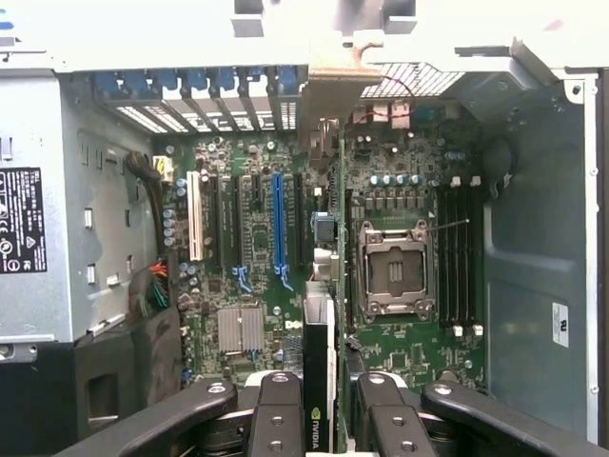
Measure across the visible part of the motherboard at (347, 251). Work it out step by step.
True size ≈ 30.5 cm
Edge pixels: (178, 260), (480, 245)
Size in pixels = √((480 − 178)² + (260 − 245)²) = 302 px
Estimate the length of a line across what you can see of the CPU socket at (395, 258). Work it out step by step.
True size ≈ 8.4 cm
Edge pixels: (394, 229), (397, 313)
Size in pixels = √((397 − 394)² + (313 − 229)²) = 84 px
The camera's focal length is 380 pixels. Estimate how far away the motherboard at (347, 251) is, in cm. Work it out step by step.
Depth = focal length × true size / size in pixels = 380 × 30.5 / 302 = 38.4 cm
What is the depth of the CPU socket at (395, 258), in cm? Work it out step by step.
Depth = focal length × true size / size in pixels = 380 × 8.4 / 84 = 38.0 cm
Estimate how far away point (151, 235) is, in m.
0.360
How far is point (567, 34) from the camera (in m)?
0.229
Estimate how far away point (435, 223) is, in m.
0.379
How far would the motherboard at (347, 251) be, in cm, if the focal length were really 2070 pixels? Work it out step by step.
Depth = focal length × true size / size in pixels = 2070 × 30.5 / 302 = 209.1 cm
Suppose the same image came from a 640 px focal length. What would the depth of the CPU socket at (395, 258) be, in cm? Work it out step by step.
Depth = focal length × true size / size in pixels = 640 × 8.4 / 84 = 64.0 cm
